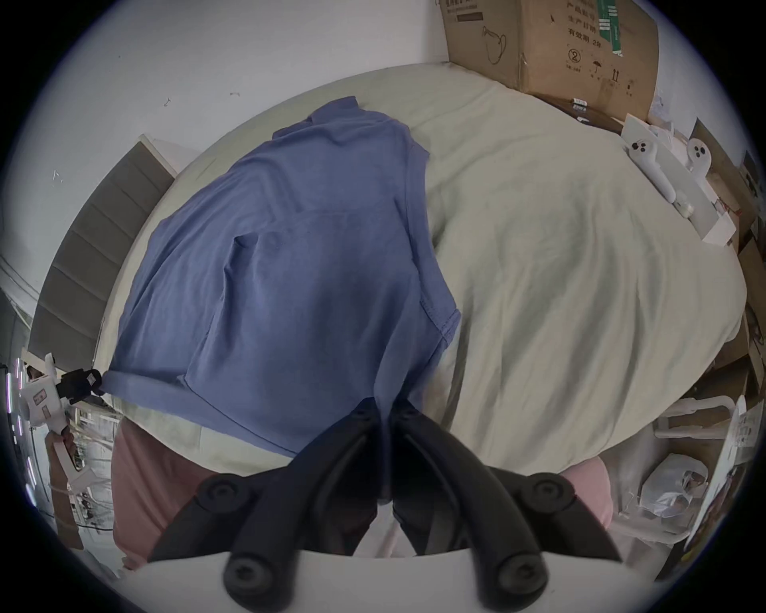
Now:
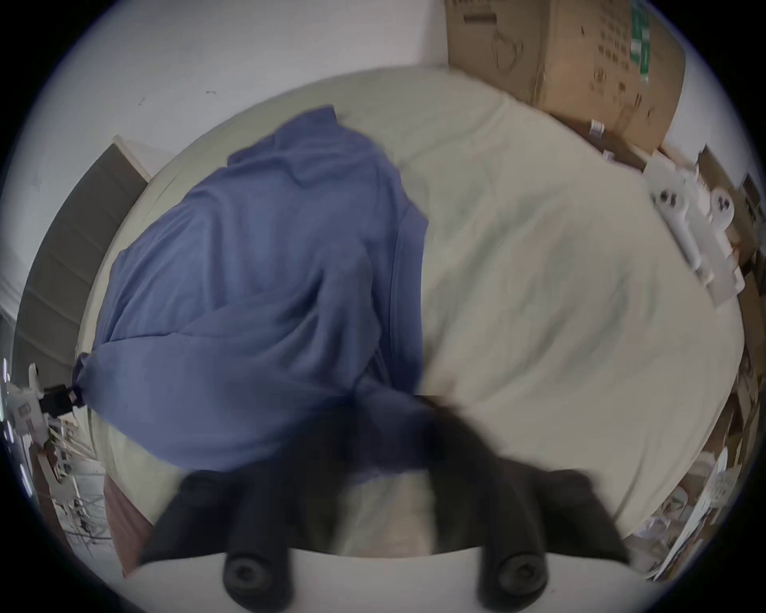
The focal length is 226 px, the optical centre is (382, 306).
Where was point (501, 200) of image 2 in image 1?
[481, 141]
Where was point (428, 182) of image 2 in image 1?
[430, 135]
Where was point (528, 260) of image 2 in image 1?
[500, 168]
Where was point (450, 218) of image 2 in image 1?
[445, 151]
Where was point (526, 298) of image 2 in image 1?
[498, 185]
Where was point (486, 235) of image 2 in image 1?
[470, 157]
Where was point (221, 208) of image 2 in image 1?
[274, 162]
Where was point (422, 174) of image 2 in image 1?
[426, 132]
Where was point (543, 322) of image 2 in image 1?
[513, 196]
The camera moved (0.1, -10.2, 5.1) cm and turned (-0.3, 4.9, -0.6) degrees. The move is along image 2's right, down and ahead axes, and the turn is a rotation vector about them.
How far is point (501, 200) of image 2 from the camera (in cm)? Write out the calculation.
Same point in image 1: (481, 141)
Lens distortion: too large to triangulate
Depth ≈ 15.5 cm
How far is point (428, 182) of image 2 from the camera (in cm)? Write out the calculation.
Same point in image 1: (430, 135)
Lens distortion: too large to triangulate
Depth ≈ 17.1 cm
